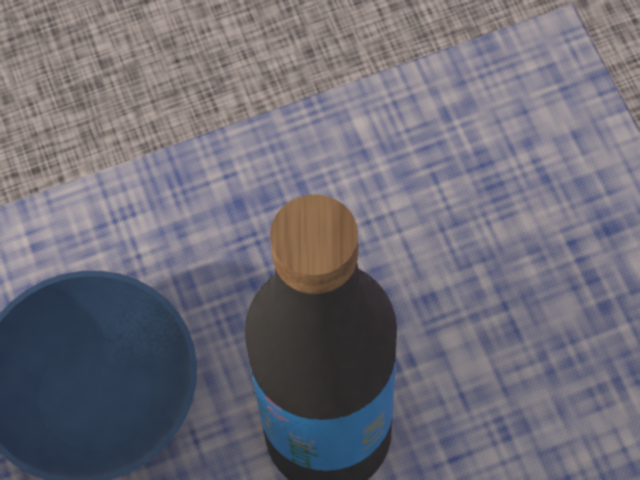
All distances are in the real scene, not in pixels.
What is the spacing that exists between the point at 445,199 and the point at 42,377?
217mm

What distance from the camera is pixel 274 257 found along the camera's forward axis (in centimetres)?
54.7

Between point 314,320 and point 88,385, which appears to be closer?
point 314,320

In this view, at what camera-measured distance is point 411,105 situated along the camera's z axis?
824mm

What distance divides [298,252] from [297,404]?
4.04 inches

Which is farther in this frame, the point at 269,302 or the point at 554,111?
the point at 554,111

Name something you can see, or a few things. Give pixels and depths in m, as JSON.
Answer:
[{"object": "bowl", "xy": [92, 376], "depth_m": 0.766}]

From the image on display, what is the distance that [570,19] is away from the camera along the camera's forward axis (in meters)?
0.842

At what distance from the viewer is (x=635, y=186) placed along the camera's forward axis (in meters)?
0.803

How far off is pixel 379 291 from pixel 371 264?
167 millimetres

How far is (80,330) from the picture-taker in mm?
771

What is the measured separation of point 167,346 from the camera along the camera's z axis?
758mm

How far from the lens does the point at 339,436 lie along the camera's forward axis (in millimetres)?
662

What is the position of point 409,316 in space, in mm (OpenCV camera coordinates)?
(43, 37, 778)

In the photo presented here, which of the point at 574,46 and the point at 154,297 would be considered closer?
the point at 154,297

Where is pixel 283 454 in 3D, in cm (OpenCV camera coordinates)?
(-1.6, 9.5, 70.8)

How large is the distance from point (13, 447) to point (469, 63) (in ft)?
0.998

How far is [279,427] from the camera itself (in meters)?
0.670
